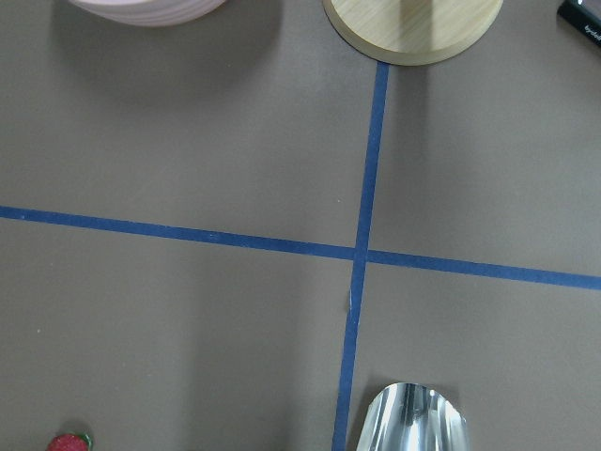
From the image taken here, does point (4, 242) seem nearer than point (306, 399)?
No

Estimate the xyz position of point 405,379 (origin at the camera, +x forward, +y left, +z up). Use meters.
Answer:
(0.339, -0.081, -0.121)

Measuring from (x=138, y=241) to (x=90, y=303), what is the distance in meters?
0.065

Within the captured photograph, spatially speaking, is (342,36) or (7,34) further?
(7,34)

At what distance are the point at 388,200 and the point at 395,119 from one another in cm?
6.6

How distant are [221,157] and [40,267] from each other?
0.180 meters

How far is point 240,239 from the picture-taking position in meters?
0.356

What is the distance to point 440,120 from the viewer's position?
13.76 inches

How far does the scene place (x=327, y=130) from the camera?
0.356m

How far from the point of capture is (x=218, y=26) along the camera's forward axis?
0.369 metres

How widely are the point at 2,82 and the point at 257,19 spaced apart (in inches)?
9.13

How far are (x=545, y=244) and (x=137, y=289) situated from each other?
328mm

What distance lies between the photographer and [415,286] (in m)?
0.343

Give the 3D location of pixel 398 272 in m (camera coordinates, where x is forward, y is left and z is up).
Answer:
(0.344, -0.077, -0.039)

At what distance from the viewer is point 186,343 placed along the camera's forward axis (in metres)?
0.354

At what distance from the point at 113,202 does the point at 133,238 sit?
1.39 inches

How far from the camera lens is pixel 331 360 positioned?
34.4 centimetres

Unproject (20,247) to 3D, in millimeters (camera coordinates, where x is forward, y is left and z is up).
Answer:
(370, 240, -20)

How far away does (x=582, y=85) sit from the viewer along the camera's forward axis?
34.3 cm

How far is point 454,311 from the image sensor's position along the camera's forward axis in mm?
339

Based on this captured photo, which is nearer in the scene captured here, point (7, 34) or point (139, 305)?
point (139, 305)
